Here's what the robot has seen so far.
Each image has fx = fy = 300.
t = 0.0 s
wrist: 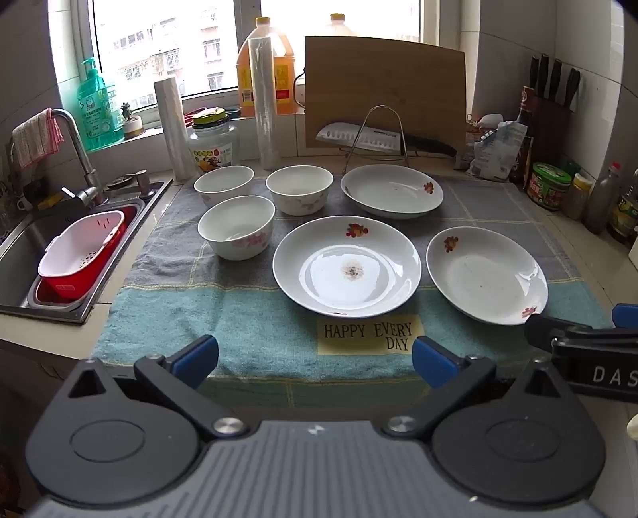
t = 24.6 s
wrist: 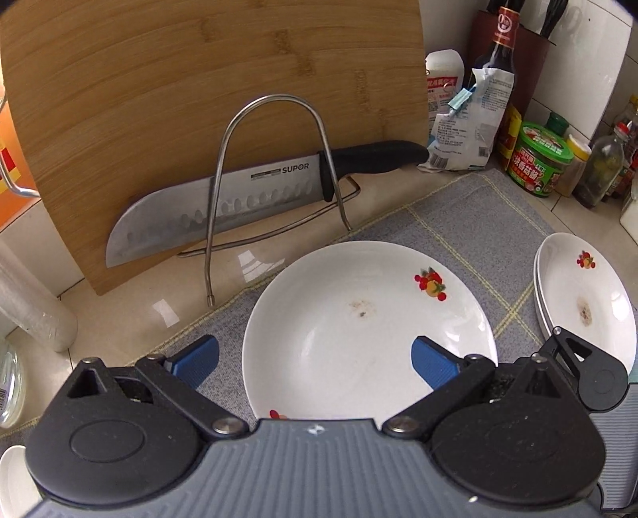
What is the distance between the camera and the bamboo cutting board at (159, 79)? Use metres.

0.136 m

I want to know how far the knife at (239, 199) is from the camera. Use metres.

0.202 m

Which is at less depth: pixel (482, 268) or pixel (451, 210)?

Pixel (482, 268)

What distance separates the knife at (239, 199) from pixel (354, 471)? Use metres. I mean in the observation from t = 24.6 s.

0.188 m

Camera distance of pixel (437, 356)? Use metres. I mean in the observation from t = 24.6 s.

0.108 m

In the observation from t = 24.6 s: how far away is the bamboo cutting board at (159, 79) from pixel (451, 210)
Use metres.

0.311 m

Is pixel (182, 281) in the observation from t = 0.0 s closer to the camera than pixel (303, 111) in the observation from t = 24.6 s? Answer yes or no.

No

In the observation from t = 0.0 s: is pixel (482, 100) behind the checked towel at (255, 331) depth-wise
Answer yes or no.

Yes

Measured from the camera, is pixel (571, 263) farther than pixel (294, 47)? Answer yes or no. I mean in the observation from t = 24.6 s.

Yes

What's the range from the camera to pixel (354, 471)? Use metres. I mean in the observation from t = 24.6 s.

0.046 m

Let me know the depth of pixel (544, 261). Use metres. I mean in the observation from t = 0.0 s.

0.385 m

